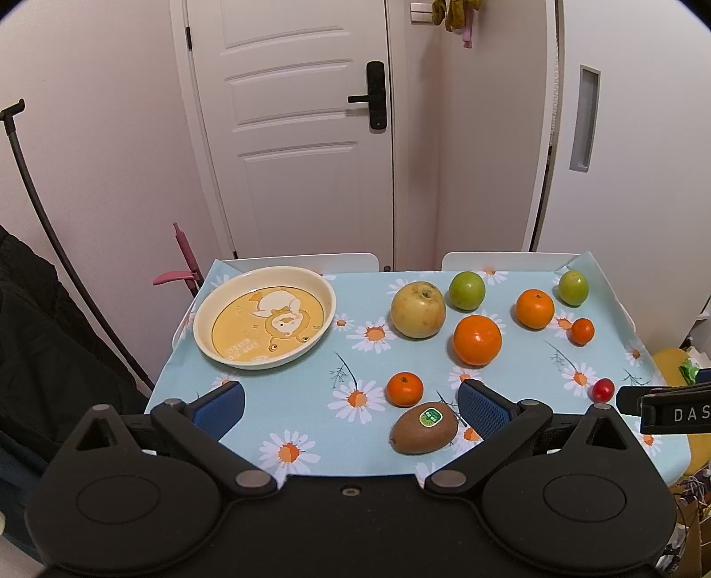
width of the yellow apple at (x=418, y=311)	68 mm
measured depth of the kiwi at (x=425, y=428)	286 mm
